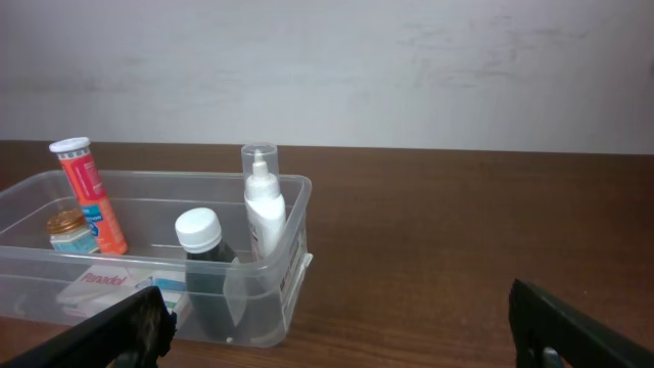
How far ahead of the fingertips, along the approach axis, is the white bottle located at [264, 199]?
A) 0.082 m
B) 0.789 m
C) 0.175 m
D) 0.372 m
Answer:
C
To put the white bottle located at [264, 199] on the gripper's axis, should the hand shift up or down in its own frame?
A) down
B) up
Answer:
A
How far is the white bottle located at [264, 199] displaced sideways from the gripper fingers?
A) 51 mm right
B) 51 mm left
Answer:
B
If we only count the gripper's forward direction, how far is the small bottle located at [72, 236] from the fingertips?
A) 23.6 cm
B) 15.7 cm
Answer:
A
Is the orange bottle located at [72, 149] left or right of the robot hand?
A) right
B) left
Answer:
B
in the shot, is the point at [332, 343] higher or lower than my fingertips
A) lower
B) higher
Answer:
A
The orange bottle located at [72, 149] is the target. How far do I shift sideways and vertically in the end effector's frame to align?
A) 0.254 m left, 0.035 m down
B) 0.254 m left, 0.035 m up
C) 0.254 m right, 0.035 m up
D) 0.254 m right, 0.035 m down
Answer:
A
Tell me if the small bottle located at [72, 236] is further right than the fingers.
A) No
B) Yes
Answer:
A
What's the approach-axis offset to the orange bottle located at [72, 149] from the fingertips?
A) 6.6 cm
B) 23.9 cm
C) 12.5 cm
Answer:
B
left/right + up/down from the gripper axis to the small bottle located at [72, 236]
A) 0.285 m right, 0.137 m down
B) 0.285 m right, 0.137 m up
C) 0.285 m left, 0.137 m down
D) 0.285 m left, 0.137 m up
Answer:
C
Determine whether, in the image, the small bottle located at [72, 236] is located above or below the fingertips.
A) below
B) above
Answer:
B
